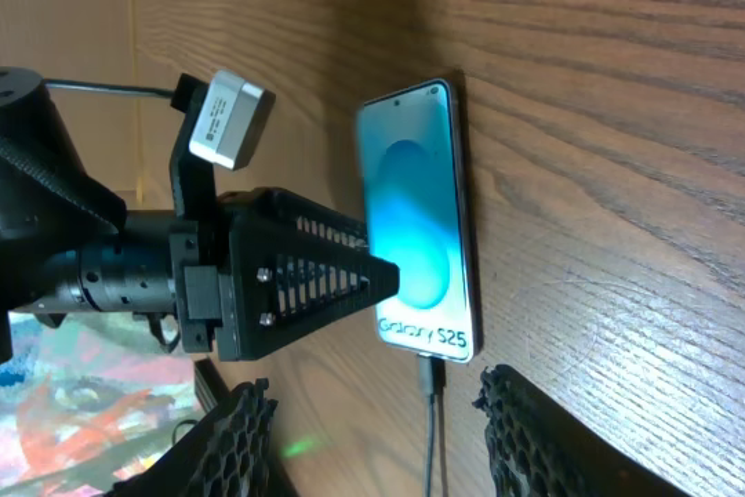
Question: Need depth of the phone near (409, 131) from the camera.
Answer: 23.8 centimeters.

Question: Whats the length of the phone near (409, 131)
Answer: 14.5 centimeters.

